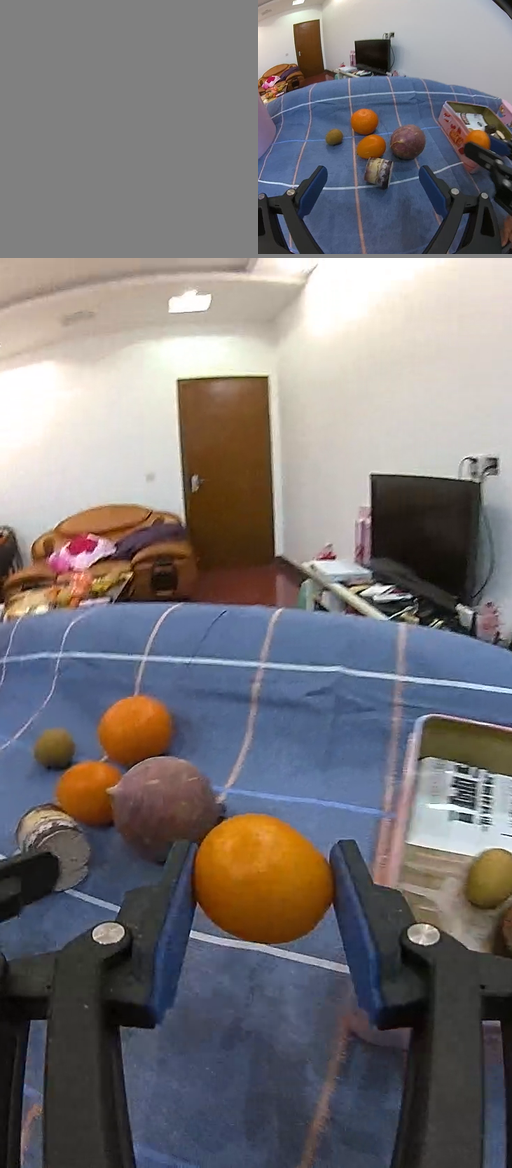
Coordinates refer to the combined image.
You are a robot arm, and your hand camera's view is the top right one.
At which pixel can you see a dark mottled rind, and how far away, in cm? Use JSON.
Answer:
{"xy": [378, 172], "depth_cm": 12.2}

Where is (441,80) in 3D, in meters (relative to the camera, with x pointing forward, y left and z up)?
(1.087, -0.603, 0.482)

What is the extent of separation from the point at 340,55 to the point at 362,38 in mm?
1084

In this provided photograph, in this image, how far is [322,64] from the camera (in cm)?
333.7

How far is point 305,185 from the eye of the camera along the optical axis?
6.6cm

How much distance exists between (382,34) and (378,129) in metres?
1.727

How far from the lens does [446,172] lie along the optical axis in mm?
155

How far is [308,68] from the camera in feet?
9.913

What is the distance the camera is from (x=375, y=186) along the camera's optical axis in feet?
0.448

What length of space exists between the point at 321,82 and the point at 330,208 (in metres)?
0.261

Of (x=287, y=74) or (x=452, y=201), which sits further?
(x=287, y=74)

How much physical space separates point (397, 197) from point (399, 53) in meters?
1.578

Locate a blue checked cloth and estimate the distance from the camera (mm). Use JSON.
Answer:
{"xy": [376, 205], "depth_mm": 117}

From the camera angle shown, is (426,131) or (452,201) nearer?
(452,201)

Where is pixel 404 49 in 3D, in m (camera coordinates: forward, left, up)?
(1.226, -0.265, 0.947)

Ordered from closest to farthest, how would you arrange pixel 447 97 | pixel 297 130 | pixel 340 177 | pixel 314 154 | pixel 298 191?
pixel 298 191
pixel 340 177
pixel 314 154
pixel 297 130
pixel 447 97

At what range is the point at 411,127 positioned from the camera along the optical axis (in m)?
0.156

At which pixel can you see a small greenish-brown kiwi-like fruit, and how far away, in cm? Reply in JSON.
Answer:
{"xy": [334, 137], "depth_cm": 17.4}

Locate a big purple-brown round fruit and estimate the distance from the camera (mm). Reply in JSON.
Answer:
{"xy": [407, 141], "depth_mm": 146}

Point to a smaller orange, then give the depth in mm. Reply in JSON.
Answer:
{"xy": [371, 146], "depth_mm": 156}

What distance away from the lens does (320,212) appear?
0.317ft

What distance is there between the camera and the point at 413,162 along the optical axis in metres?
0.169
